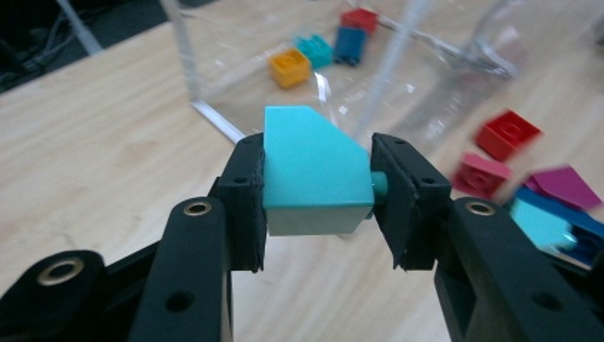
What width must the gripper clear to close on the blue block at column 351, row 39? I need it in centimeters.
3.0

How much distance separates the camera from the teal block at column 546, row 228? I need it in centimeters.
18.4

